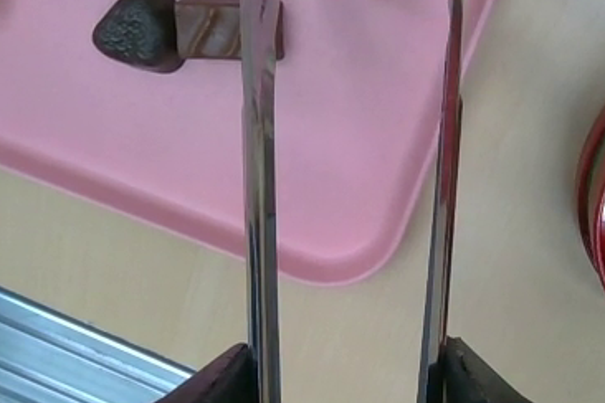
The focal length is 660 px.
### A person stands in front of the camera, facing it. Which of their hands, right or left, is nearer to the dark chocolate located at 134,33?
right

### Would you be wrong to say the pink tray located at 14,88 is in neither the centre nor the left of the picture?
yes

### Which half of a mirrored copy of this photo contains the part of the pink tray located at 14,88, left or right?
right

